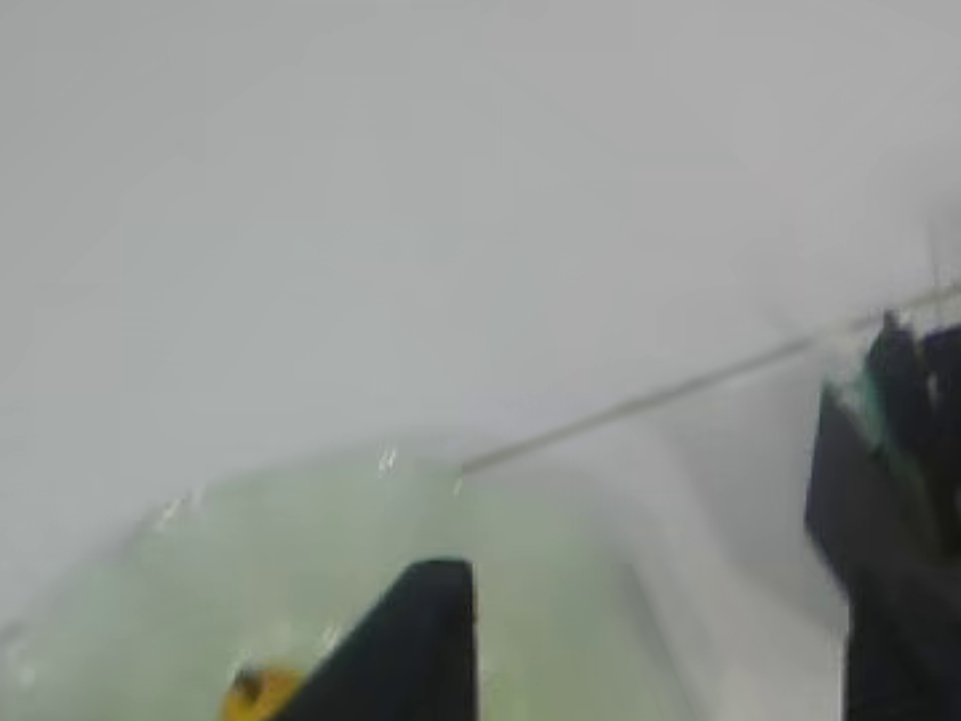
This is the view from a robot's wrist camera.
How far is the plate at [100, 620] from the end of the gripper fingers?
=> ~37.4 cm
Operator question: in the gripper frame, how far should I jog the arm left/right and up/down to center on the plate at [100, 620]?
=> 18.2 cm to the left, then 18.3 cm down
